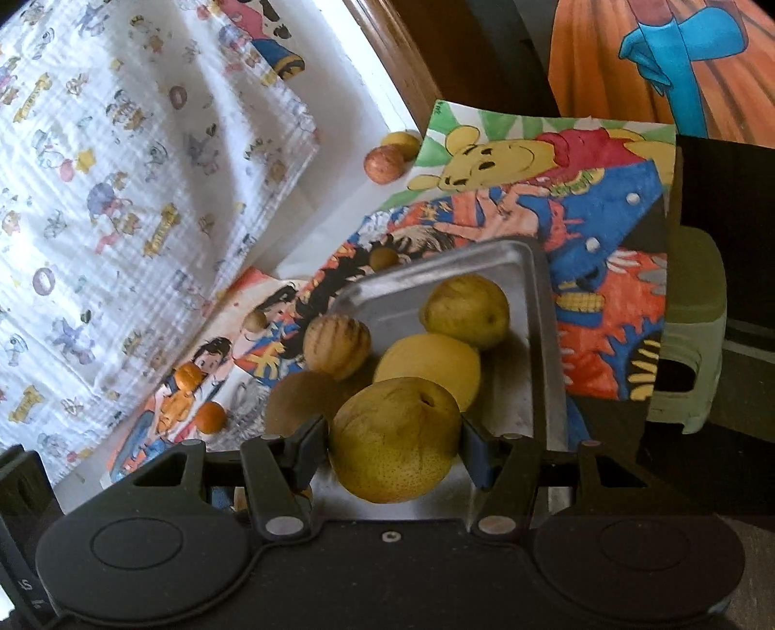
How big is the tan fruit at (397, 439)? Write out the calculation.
Actual span ≈ 4.6 cm
Endpoints: (329, 442), (458, 438)
Span in the image = √((458 - 329)² + (442 - 438)²) = 129 px
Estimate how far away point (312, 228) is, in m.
0.552
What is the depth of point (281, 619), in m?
0.035
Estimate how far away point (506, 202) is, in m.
0.307
